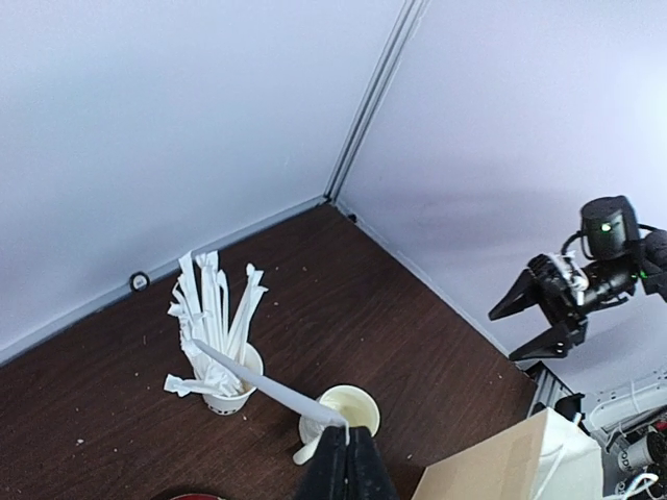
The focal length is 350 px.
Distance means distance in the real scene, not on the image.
Pixel (423, 145) and pixel (128, 275): distance? -> 26.0 in
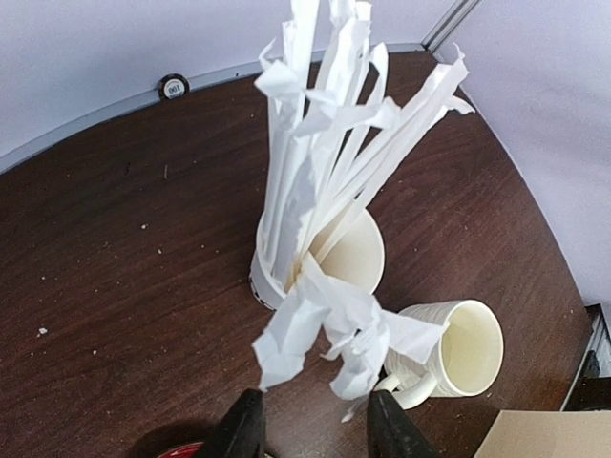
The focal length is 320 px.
Pixel (431, 164) and pixel (435, 77): distance? -> 12.2 in
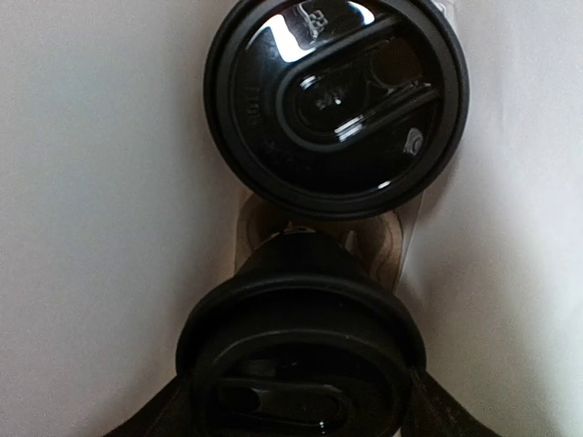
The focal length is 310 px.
Pixel (241, 284) and pixel (427, 421): distance? -> 2.7 in
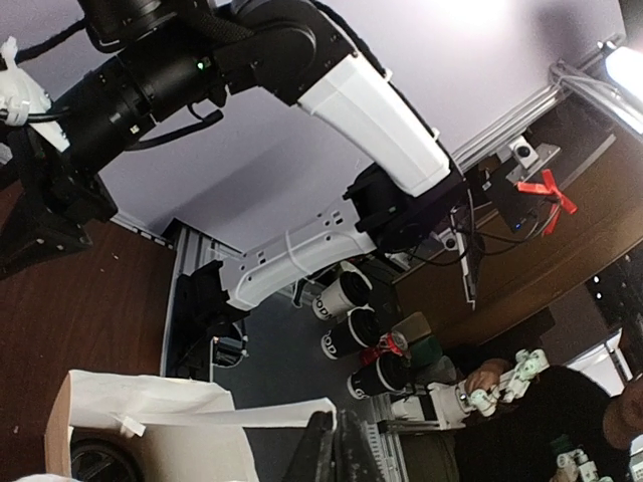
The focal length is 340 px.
Pixel (325, 57) and pixel (114, 14): distance? -> 4.9 in
